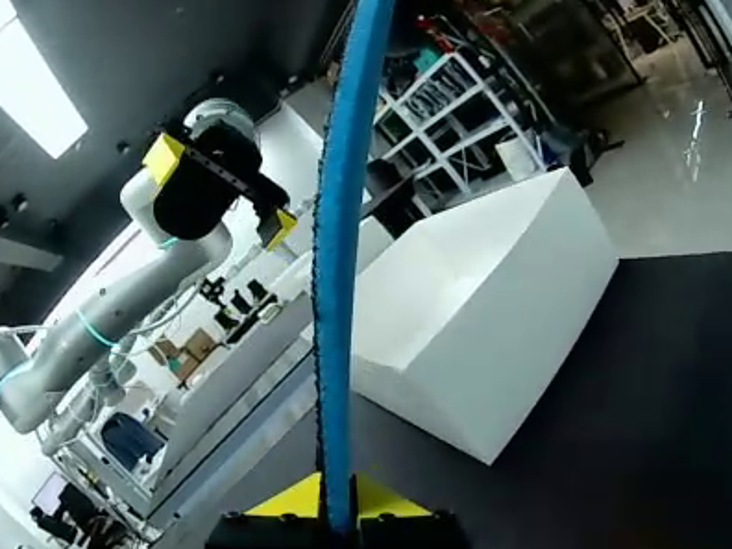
**Question:** distance camera the shoebox at <498, 313>
Tell me briefly.
**Answer:** Approximately 32.3cm.

**Question:** Need the closer of the insole at <341, 248> and pixel <596, 457> to the camera. Tell me briefly.
**Answer:** The insole at <341, 248> is closer to the camera.

**Question:** Estimate the distance between the camera and pixel <535, 252>. Tell me briefly.
**Answer:** Its depth is about 34.6cm.

**Question:** Pixel <317, 115> or pixel <104, 470>, farther from camera? Tell me briefly.
**Answer:** It's pixel <317, 115>.

**Question:** Is the camera closer to pixel <226, 12> than to pixel <243, 483>? (yes/no)
**Answer:** no

**Question:** How far is pixel <52, 250> from where the picture was taken? Tell me briefly.
**Answer:** That's 340.1cm.

